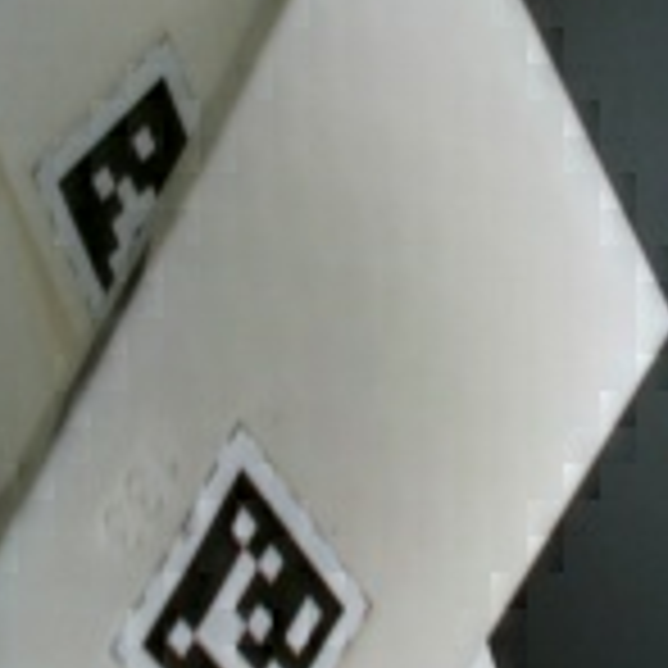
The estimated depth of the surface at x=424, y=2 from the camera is 8.9 cm.
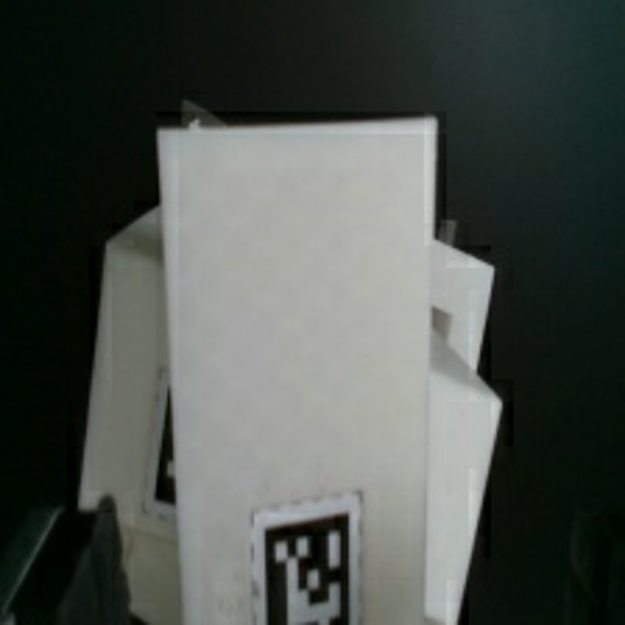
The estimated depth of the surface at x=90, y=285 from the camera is 24.7 cm.
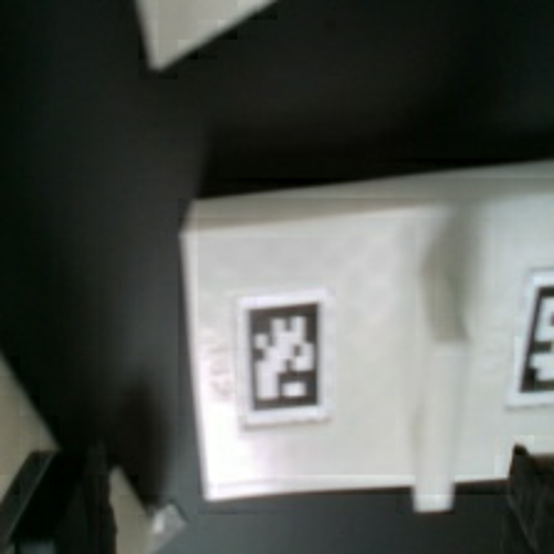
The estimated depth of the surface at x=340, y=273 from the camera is 10.8 cm.
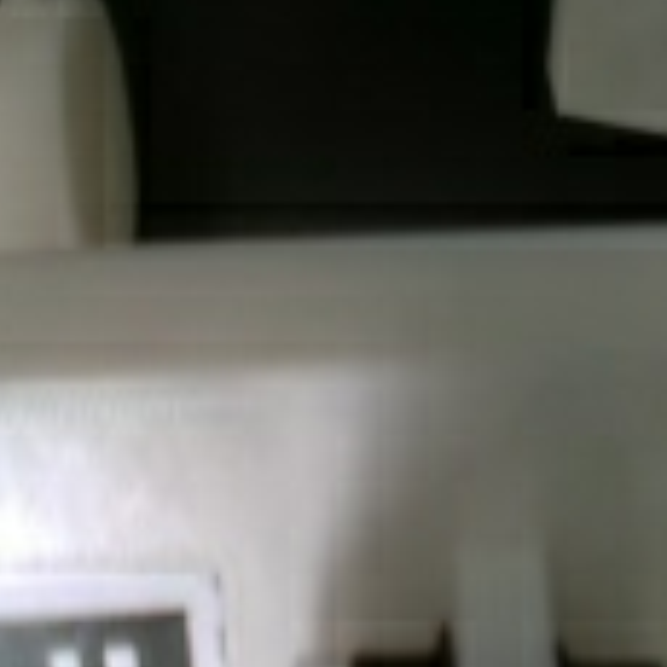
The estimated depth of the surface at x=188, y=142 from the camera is 13.7 cm.
